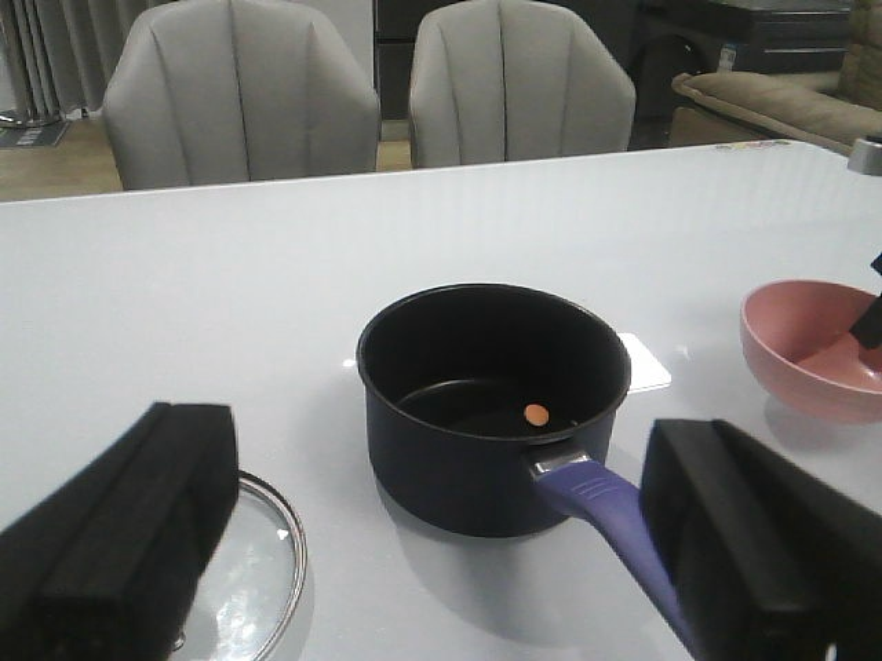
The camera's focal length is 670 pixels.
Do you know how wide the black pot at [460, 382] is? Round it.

~6 in

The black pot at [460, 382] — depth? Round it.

~21 in

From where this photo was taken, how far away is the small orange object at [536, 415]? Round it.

~19 in

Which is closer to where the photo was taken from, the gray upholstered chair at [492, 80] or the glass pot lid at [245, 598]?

the glass pot lid

